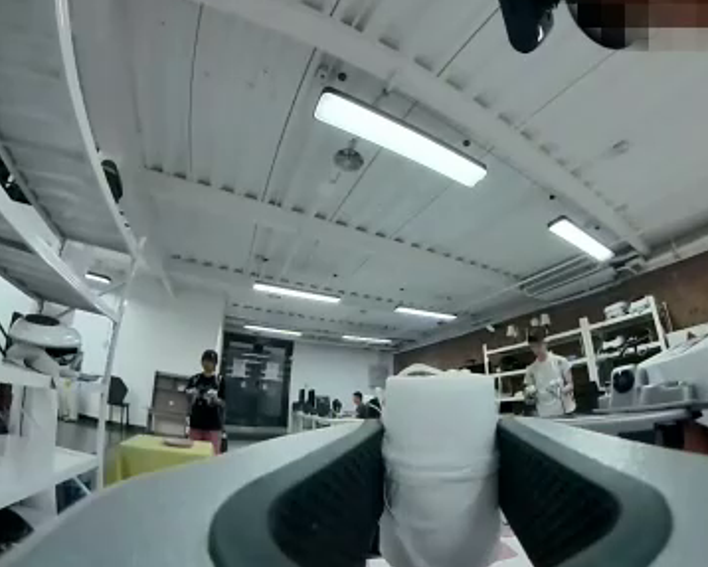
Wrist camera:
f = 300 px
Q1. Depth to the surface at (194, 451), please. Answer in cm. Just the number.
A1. 216.9

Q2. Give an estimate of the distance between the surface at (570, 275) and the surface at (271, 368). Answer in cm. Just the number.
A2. 545.5

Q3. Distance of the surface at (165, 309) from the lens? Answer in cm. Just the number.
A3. 508.2

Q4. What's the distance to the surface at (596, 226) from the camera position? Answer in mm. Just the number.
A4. 2749

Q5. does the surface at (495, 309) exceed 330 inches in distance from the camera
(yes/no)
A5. no

